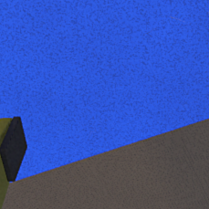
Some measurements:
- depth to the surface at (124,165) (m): 1.5
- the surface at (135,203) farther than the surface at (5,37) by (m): 1.2
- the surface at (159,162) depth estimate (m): 1.5
